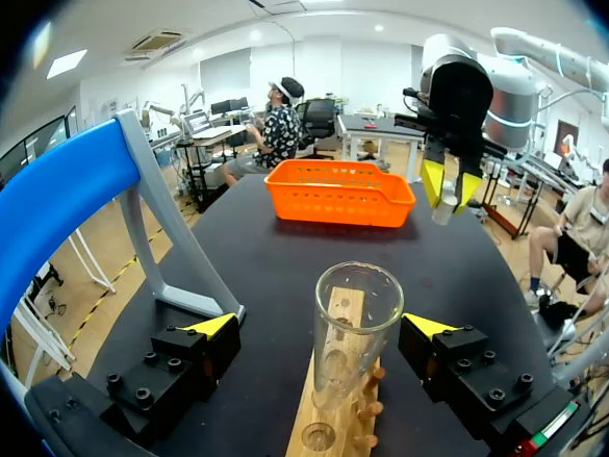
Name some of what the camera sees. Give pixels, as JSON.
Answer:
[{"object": "clear test tube", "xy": [355, 325]}]

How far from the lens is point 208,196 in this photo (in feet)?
7.59

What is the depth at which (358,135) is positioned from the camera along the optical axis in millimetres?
1526

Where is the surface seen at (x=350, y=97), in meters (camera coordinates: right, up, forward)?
(0.977, 2.951, 4.246)

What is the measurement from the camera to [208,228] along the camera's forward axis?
0.45m

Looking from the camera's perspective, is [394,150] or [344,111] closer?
[394,150]

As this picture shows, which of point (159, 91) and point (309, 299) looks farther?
point (159, 91)

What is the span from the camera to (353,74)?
3924mm

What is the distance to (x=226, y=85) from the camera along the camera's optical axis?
15.132ft

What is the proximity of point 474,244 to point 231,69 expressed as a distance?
6133mm

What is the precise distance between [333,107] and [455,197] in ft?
10.30

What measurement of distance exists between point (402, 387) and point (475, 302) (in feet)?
0.61

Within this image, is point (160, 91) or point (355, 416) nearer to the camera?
point (355, 416)

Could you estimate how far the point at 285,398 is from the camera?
180mm

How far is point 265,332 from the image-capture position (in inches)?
9.90

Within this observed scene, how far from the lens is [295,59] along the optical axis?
394.5cm

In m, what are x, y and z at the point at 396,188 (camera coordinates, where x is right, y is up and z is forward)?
(0.217, 0.096, 0.490)

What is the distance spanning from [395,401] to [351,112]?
205.44 inches
